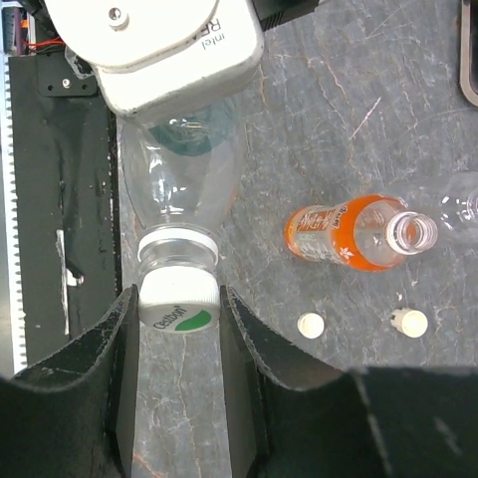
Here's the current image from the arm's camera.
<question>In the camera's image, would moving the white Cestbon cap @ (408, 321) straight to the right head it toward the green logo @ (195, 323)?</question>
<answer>no</answer>
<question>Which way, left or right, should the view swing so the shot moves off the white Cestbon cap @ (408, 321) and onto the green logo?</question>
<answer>left</answer>
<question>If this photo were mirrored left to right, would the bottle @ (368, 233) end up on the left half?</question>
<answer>yes</answer>
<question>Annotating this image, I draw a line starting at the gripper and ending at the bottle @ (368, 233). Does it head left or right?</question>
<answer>right</answer>
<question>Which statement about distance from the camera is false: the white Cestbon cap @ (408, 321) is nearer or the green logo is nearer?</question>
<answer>the white Cestbon cap is nearer</answer>
